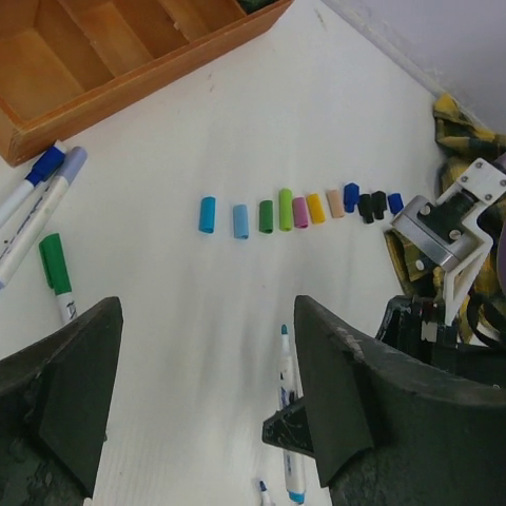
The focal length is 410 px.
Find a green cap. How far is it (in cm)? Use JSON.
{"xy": [51, 248], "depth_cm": 27.6}
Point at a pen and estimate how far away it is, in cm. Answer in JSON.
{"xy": [53, 157], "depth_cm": 28.9}
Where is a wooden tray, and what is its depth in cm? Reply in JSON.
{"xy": [36, 71], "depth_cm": 31.1}
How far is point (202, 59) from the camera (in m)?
0.386
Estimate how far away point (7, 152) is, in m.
0.273
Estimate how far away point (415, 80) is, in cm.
62.8
